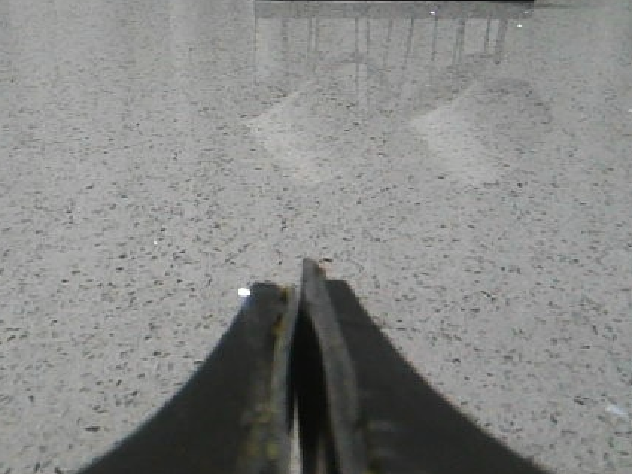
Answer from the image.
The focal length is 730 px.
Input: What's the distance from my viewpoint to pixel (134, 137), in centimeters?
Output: 34 centimeters
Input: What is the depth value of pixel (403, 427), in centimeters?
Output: 8 centimeters
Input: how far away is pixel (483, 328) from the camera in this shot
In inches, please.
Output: 9 inches
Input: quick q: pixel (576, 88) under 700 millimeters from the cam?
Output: yes
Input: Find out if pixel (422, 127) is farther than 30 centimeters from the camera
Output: yes
